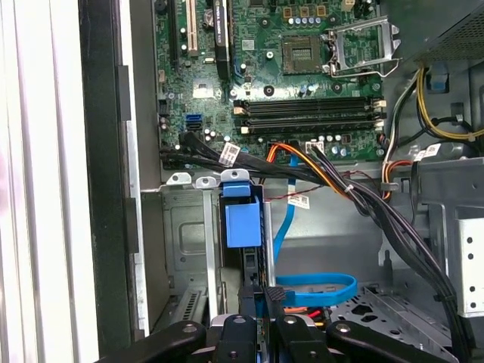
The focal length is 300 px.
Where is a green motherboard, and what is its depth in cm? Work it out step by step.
Pixel: (280, 53)
Edge pixels: (157, 81), (380, 81)
Apparent span = 380 − 157 = 223 px
Actual span ≈ 24.4 cm
Depth = focal length × actual span / apparent span = 300 × 24.4 / 223 = 32.8 cm
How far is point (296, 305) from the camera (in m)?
0.165
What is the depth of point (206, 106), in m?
0.325
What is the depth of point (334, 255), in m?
0.346
